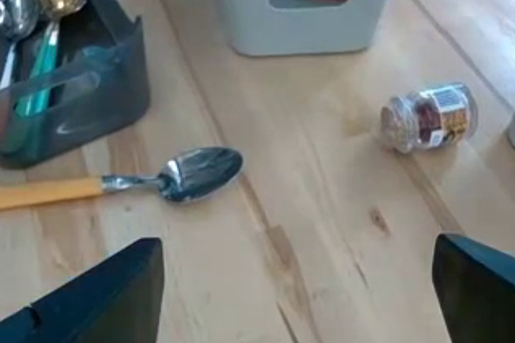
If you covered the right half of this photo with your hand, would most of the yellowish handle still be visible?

yes

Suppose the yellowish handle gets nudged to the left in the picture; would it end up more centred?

no

